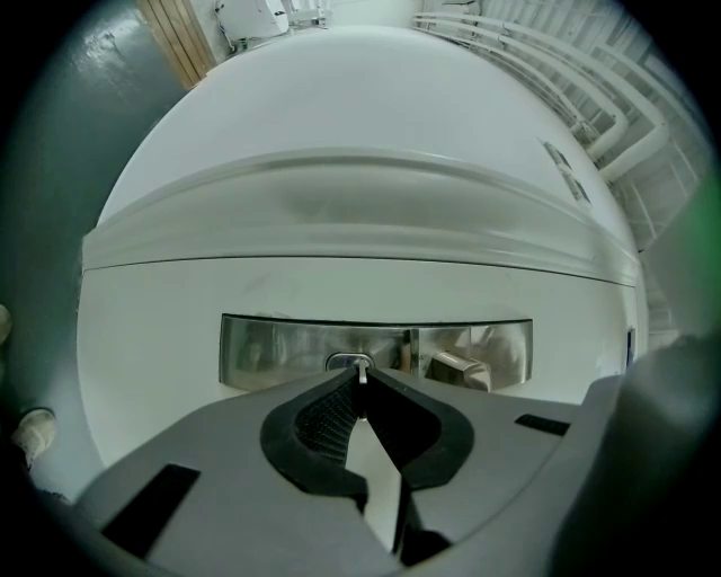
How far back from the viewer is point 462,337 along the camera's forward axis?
0.138 metres

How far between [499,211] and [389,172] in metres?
0.132

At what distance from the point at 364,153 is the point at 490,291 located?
0.196 m

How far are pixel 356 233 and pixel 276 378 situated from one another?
146 mm

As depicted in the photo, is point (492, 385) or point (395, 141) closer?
point (492, 385)

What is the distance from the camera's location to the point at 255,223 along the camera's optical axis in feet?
0.485

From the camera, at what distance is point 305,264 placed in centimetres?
14.8

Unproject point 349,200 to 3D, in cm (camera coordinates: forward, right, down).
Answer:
(15.0, -0.9, -8.2)

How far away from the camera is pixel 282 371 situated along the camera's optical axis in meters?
0.130

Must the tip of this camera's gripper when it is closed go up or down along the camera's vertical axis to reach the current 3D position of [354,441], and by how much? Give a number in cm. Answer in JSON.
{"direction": "down", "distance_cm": 9.0}

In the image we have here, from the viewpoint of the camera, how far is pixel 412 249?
0.152m

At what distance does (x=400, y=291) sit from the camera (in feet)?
0.479

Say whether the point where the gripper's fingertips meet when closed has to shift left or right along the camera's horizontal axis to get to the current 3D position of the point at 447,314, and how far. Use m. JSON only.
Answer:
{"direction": "right", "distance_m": 0.072}

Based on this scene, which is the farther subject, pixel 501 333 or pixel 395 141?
pixel 395 141

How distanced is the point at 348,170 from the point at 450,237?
0.395ft

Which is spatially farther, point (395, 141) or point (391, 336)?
point (395, 141)

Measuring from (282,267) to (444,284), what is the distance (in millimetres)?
150

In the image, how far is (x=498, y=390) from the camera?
0.426ft

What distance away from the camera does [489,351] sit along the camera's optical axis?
13.5cm

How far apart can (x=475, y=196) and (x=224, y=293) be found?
27.7 centimetres

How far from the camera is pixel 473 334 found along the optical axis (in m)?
0.139

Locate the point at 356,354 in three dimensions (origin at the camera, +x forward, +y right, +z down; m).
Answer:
(0.133, -0.002, 0.055)

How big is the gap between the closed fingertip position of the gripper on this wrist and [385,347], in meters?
0.029

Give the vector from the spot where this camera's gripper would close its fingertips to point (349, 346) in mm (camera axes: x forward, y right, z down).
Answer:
(25, -16, -4)

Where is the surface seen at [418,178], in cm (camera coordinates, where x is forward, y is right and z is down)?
(15.1, 6.0, -11.0)
